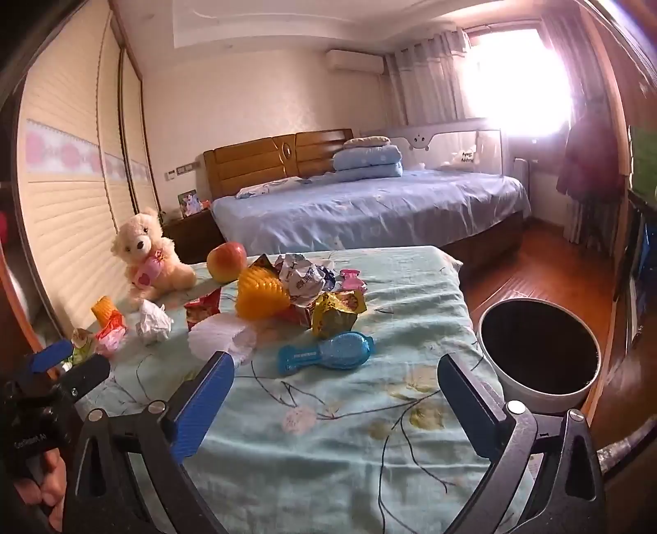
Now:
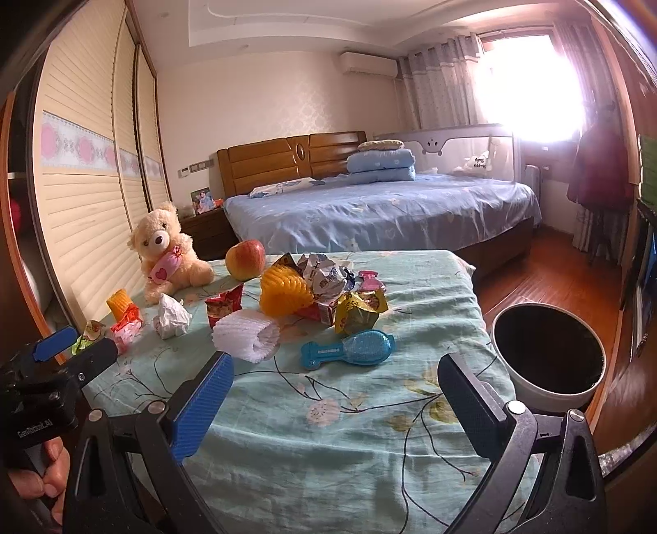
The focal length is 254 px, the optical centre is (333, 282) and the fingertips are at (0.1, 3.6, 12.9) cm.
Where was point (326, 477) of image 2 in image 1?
[301, 487]
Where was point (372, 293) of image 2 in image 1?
[350, 293]
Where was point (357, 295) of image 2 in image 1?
[334, 296]
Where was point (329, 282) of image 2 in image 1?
[306, 283]
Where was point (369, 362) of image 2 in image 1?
[346, 365]
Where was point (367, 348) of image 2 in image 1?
[345, 351]
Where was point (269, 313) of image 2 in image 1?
[246, 317]
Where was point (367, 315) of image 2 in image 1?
[346, 316]
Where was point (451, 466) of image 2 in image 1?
[431, 477]
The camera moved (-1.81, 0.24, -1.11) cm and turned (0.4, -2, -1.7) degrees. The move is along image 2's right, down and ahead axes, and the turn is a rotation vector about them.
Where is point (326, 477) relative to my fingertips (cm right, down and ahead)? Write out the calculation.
Same point in image 1: (301, 487)
Lens distortion: too large to triangulate
Depth by eye: about 14.9 cm
Right of the camera: about -0.5 cm
Down from the camera: about 14.7 cm
Offset = (right, down, depth) - fingertips = (-0.5, 14.7, 14.9) - (0.1, 3.6, 12.9) = (-0.6, 11.1, 2.0) cm
Between the fingers? no
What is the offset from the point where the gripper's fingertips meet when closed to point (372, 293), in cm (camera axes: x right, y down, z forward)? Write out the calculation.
Same point in image 1: (350, 293)
Lens distortion: small
Without the rotation = (350, 293) rotated by (-0.4, 2, 1.7) degrees = (359, 295)
Disparity in x = 359 - 372 = -13 px
Pixels from centre = 359 - 333 = 26 px
Depth = (focal length * move right - pixels from centre * move ahead) / disparity = (254 * (-1.81) - 26 * (-1.11)) / (-13) = (-459.74 - (-28.86)) / (-13) = -430.88 / (-13) = 33.1 cm
Right of the camera = (x - centre x) * depth / focal length = (372 - 333) * 33.1 / 254 = 5.1 cm
Down from the camera = (y - centre y) * depth / focal length = (293 - 282) * 33.1 / 254 = 1.4 cm
Offset = (right, down, depth) - fingertips = (5.1, 1.4, 33.1) - (0.1, 3.6, 12.9) = (5.0, -2.2, 20.2) cm
Between the fingers? no
